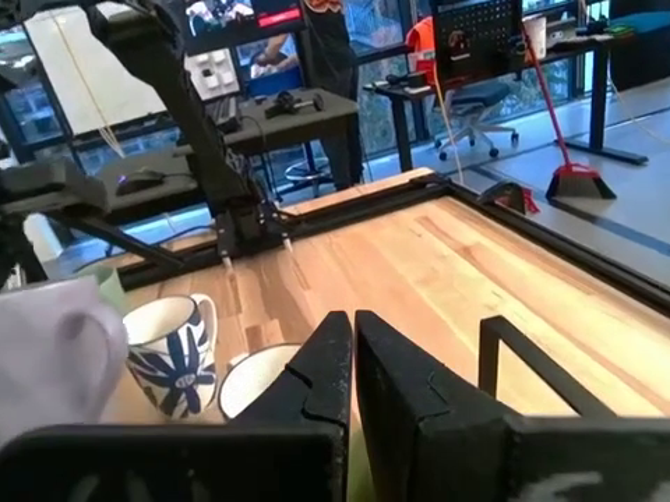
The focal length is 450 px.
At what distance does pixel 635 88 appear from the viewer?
4220mm

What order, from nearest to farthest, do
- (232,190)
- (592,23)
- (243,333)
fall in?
(243,333) < (232,190) < (592,23)

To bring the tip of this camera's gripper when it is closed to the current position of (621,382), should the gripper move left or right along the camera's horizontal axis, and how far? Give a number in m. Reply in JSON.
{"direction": "right", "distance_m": 0.241}

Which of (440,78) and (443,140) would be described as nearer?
(440,78)

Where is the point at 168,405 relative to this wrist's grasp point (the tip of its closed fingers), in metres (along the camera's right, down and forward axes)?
(-0.170, 0.134, 0.329)

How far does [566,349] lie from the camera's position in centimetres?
44.7

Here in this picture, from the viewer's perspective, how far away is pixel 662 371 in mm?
404

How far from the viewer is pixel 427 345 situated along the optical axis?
49.0 cm

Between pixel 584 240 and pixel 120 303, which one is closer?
pixel 120 303

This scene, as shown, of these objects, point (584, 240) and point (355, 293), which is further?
point (584, 240)

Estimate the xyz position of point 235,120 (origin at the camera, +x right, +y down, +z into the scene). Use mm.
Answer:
(-239, -310, 1066)

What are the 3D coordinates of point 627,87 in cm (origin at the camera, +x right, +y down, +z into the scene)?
(260.2, -146.5, 416.8)

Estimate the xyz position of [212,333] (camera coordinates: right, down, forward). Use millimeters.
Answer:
(-132, 90, 482)

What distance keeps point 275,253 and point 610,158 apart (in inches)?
122.60

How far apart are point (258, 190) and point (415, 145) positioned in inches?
133.86

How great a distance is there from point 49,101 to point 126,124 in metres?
0.554

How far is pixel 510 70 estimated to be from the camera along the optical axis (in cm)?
242.4

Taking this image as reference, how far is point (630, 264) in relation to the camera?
6.722ft

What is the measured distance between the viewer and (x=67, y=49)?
2.816 m

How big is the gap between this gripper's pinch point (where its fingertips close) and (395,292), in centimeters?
49.1

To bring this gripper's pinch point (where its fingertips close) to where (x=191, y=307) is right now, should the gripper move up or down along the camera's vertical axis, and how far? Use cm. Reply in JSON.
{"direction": "down", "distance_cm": 3.8}

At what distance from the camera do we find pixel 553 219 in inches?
100.08

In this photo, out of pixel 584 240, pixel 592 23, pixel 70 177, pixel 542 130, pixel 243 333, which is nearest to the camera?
pixel 70 177

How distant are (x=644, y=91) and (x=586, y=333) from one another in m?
4.868

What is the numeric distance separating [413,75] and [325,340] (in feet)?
8.525

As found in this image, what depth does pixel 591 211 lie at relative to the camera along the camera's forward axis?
8.366 ft
